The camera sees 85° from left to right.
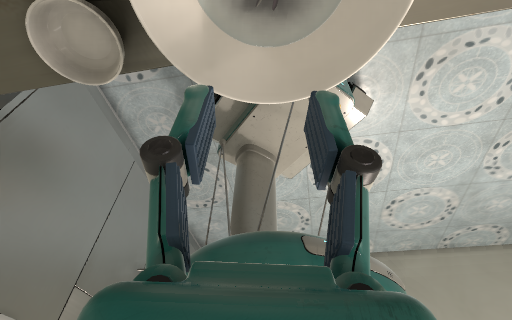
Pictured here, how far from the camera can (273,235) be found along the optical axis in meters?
0.50

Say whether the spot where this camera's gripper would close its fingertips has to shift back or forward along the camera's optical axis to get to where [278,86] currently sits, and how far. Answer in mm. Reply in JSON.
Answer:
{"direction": "forward", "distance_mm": 105}

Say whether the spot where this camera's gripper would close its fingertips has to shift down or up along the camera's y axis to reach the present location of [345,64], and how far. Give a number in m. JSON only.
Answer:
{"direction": "up", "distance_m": 0.058}

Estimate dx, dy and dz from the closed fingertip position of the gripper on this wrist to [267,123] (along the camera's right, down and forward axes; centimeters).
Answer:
(4.1, -12.0, 91.5)

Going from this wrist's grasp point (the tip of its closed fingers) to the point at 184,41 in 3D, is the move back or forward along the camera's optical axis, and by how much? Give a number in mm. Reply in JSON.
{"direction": "forward", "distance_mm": 84}

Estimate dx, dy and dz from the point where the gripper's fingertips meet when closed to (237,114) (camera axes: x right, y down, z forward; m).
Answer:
(-0.075, -0.162, 0.967)

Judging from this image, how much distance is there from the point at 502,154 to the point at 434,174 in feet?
1.03

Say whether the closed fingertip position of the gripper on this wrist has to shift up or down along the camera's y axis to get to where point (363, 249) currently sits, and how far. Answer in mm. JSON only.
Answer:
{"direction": "down", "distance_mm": 44}

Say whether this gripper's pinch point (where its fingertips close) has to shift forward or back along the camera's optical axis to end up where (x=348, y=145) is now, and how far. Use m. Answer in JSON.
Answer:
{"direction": "back", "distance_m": 0.027}

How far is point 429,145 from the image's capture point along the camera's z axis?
1390 millimetres

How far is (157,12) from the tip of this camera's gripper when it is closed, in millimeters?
133

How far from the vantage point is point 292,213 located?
5.977 ft

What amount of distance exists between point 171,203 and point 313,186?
1.59 meters

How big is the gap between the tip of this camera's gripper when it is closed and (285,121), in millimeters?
922

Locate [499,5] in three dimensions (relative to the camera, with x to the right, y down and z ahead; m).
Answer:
(0.225, -0.143, 0.259)

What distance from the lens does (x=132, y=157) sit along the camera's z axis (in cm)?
128.4

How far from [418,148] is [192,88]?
1.53 m

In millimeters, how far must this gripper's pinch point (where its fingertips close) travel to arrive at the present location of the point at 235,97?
109

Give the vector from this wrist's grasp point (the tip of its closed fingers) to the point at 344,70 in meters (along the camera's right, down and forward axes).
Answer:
(0.068, -0.053, 0.086)

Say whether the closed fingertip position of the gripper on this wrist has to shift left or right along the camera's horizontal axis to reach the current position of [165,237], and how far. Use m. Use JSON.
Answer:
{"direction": "left", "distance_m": 0.028}
